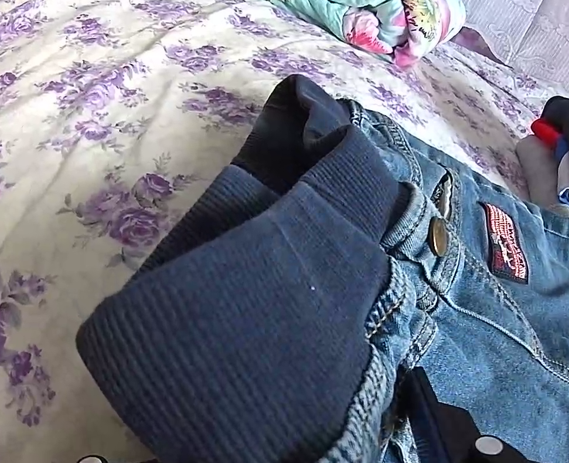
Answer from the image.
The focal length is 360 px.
Query: Give me the range from the camera to pixel 138,456.
Result: 8.2 cm from the camera.
Query: Tell me if pixel 116,233 is nearer to the camera than 24 cm. True or false?
Result: true
Query: How far off is pixel 98,56 from whoever took this picture?
Result: 21.4 cm, roughly.
Query: What's the distance to pixel 521,127 from the camera position?
Result: About 52.8 cm.
Query: From the camera, how far is pixel 207,3?
Result: Roughly 33.1 cm from the viewpoint.
Query: Tell me how far into the scene pixel 317,387 sits, measured from the camera.
Result: Close to 7.1 cm.
